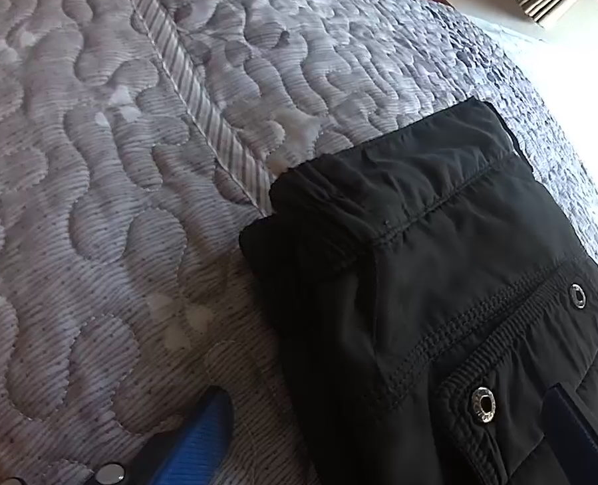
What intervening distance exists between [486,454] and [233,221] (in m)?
0.116

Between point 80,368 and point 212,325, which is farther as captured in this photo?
point 212,325

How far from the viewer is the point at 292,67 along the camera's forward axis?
0.664ft

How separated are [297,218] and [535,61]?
91.5 cm

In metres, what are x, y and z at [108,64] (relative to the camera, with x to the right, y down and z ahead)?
(-0.086, -0.076, 0.151)

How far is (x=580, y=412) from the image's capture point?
2.97 inches

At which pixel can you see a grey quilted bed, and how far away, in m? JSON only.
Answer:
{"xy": [54, 167], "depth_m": 0.121}

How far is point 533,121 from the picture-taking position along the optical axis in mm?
450

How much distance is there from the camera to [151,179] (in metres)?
0.140

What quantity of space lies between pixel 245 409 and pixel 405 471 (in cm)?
5.1

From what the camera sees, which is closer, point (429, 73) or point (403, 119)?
point (403, 119)

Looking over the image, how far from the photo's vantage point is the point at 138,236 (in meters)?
0.127

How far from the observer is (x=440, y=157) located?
0.150 m

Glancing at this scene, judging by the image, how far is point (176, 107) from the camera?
0.162m

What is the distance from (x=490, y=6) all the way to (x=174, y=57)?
2.157 m

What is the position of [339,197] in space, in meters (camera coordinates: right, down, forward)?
(0.012, -0.013, 0.117)

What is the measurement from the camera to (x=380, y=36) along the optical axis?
293mm

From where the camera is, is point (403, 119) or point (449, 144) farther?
point (403, 119)
